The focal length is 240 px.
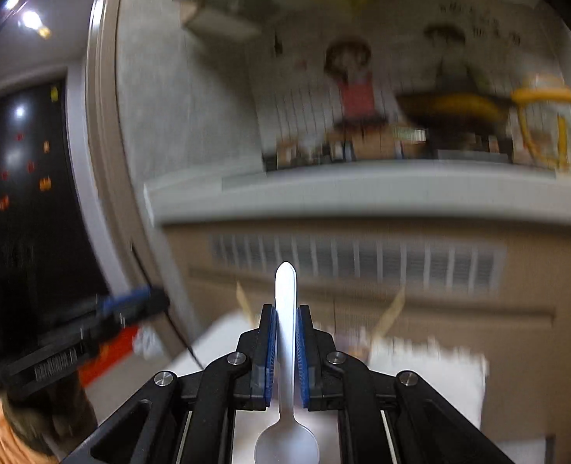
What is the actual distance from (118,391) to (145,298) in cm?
142.9

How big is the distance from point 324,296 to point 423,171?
0.29 m

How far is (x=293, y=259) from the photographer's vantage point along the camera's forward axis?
1.436ft

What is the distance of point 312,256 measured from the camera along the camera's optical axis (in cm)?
41.4

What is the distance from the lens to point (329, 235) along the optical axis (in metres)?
0.38

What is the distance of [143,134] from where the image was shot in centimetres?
57.4

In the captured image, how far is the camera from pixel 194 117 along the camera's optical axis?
0.73 meters

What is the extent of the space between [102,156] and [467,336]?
0.92 metres

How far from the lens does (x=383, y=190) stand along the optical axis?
0.29 meters

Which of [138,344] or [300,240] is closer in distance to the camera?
[300,240]

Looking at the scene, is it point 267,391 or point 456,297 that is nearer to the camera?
point 267,391

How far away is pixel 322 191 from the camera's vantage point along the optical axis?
0.34 m

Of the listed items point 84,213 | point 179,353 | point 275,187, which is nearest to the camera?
point 275,187

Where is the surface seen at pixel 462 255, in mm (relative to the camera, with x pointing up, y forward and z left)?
(-29, 272, -253)

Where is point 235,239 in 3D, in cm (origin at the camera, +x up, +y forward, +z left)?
(-1.5, 49.9, 10.5)

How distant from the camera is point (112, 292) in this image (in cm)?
150.7

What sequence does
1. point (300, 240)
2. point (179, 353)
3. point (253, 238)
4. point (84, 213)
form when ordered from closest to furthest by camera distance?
point (300, 240) → point (253, 238) → point (179, 353) → point (84, 213)

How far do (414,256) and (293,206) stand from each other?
0.656 ft

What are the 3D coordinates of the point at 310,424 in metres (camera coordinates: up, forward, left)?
(-0.287, 0.272, -0.038)

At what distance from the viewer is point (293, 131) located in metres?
0.95

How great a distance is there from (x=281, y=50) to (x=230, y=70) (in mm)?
236

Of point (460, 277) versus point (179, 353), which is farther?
point (179, 353)

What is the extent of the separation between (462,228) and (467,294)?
0.353ft
